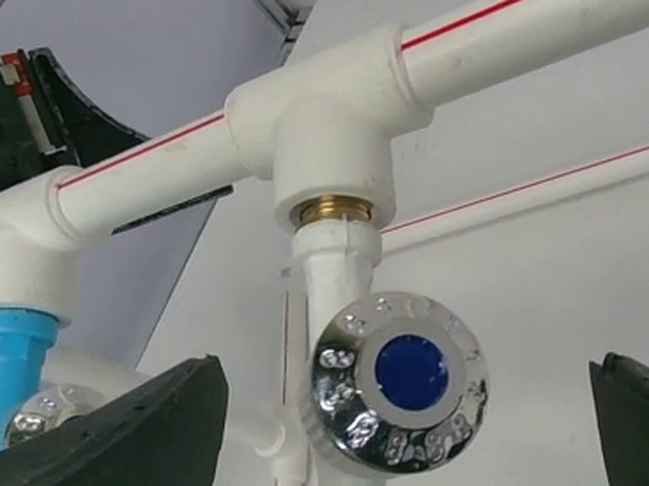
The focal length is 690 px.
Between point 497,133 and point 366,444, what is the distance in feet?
1.915

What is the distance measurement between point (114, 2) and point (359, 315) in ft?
2.661

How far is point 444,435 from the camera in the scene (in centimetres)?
13.4

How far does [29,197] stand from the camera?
28.5 cm

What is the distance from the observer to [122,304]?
0.881 metres

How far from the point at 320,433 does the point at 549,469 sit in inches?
16.32

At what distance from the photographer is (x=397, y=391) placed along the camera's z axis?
0.134 m

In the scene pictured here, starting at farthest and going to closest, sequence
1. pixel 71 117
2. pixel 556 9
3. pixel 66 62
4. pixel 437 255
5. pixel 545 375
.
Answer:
pixel 66 62, pixel 437 255, pixel 545 375, pixel 71 117, pixel 556 9

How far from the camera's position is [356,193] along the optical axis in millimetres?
204

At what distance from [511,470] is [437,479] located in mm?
65

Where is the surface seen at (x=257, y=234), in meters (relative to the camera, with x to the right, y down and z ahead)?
(-0.075, -0.009, 0.812)

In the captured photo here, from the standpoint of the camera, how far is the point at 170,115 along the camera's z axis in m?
0.935

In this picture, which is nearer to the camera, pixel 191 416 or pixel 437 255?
pixel 191 416

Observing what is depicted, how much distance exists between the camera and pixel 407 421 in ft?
0.433

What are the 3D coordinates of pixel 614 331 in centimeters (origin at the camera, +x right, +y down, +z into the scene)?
(22.7, 6.9, 51.3)

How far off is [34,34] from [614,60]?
1.977 ft

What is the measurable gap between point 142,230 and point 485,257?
0.462m

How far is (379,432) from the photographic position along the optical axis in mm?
131

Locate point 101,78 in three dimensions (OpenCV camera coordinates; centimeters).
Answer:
(-25.7, -19.0, 85.7)

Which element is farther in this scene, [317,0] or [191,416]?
[317,0]

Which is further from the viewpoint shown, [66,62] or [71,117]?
[66,62]

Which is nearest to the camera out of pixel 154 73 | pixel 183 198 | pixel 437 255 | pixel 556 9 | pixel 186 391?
pixel 186 391

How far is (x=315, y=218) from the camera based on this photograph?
0.205 m
